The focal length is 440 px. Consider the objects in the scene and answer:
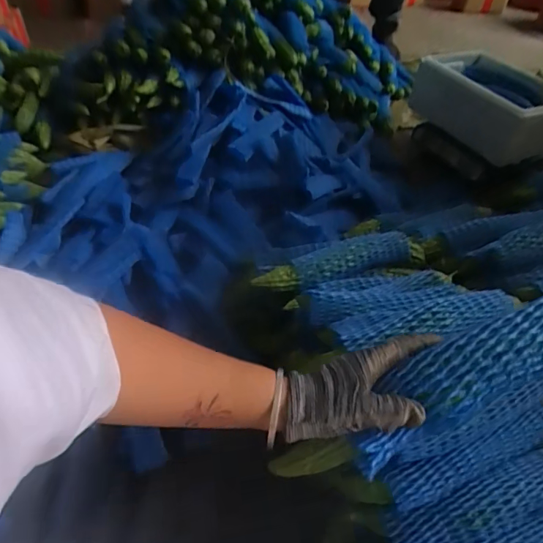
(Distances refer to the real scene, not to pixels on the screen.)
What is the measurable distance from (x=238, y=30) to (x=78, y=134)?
514 mm

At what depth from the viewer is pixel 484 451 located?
0.500 metres

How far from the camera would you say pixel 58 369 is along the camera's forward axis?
0.742 feet

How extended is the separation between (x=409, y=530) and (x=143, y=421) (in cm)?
31.8

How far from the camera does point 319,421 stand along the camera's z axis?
1.121ft

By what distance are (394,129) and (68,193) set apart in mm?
1076

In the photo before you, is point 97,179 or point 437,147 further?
point 437,147

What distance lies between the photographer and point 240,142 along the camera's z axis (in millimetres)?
1078

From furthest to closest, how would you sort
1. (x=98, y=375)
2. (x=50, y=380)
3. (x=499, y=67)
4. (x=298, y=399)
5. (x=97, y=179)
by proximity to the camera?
(x=499, y=67)
(x=97, y=179)
(x=298, y=399)
(x=98, y=375)
(x=50, y=380)

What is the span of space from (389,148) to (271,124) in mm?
476

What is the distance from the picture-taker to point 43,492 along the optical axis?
0.611 meters

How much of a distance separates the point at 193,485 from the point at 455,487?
35.7 centimetres

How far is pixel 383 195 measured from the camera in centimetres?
110.8

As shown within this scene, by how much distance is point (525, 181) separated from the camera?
1.171 metres

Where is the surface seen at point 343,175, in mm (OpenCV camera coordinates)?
(181, -240, 1101)

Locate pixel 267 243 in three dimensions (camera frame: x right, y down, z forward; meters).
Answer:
(-0.009, -0.061, 0.952)

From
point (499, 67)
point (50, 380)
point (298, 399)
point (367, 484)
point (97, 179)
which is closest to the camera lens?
point (50, 380)

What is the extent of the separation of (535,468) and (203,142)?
915mm

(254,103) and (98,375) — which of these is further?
(254,103)

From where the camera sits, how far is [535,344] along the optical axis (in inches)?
14.02

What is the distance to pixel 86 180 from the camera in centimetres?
108.2

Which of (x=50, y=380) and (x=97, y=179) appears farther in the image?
(x=97, y=179)

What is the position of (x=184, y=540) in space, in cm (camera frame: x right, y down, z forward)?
(-12.0, 37.0, 60.3)
